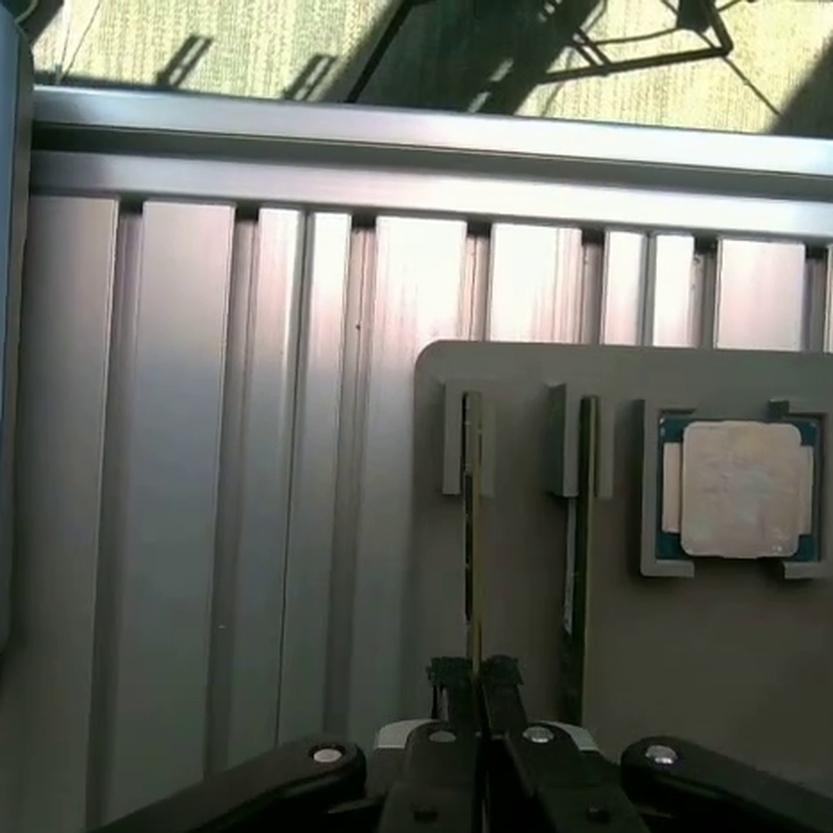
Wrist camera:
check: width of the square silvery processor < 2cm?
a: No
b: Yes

a

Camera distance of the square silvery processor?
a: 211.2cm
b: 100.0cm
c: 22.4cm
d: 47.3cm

c

